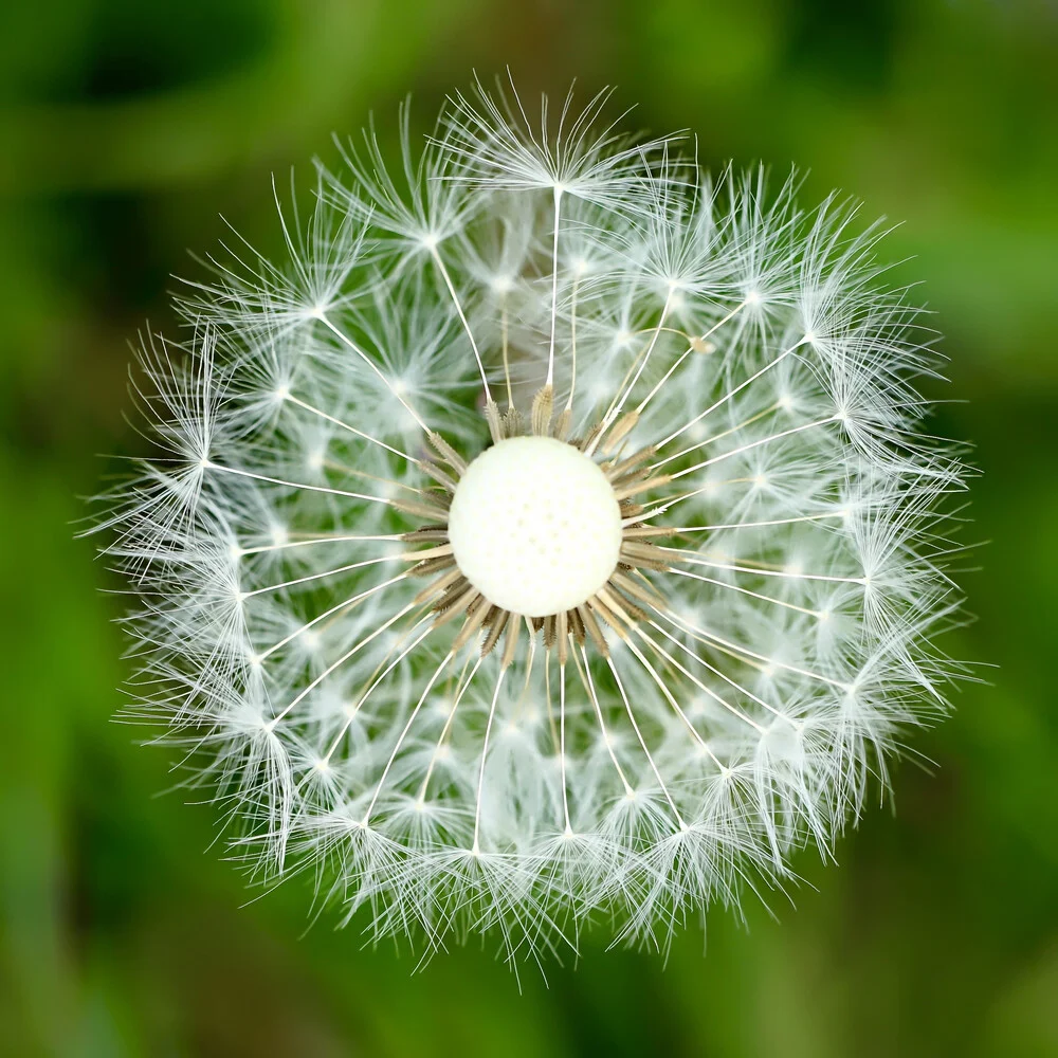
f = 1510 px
<question>Along the viewing direction, how far away is the thin white stalk seen at (x=484, y=759), in mm?</question>
<answer>About 75 mm.</answer>
<question>distance camera the dimpled center disc
I need it in mm.</question>
<answer>Approximately 71 mm.</answer>
<question>If you stretched a string from the radial white spoke seen at (x=756, y=569) straight to the point at (x=943, y=0), how long would it be, in mm?</question>
<answer>Roughly 34 mm in a straight line.</answer>
<question>Please determine how far apart the dimpled center disc seen at (x=535, y=526) and the thin white stalk seen at (x=484, y=759) are. I need it in mm.</question>
<answer>My estimate is 12 mm.</answer>
